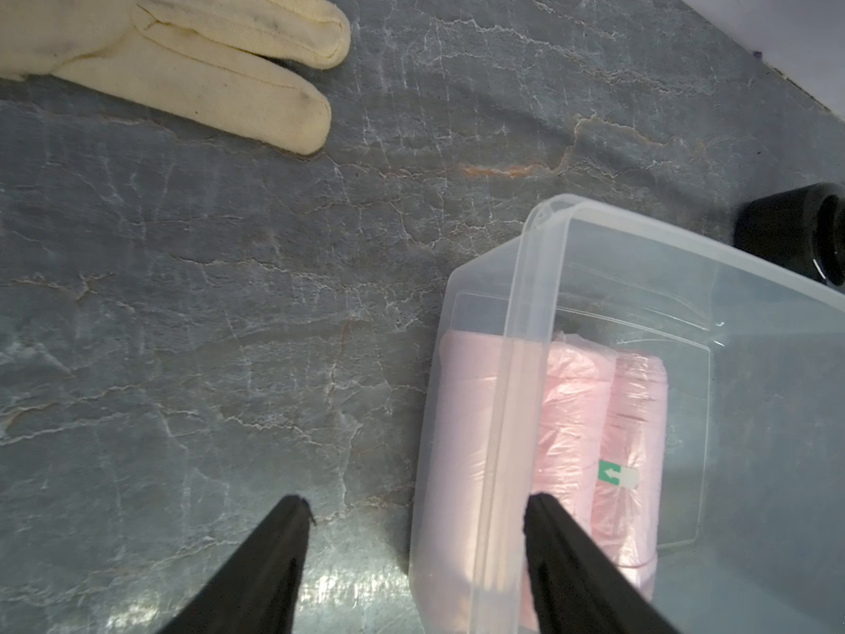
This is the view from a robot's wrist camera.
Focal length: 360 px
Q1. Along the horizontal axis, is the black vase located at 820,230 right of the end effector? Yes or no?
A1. yes

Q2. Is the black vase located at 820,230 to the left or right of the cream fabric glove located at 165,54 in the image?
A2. right

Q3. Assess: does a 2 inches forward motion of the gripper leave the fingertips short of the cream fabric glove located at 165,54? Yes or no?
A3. yes

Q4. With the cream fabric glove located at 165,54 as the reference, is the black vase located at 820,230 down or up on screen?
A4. down

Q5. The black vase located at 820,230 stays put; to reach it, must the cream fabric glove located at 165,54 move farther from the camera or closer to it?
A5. farther

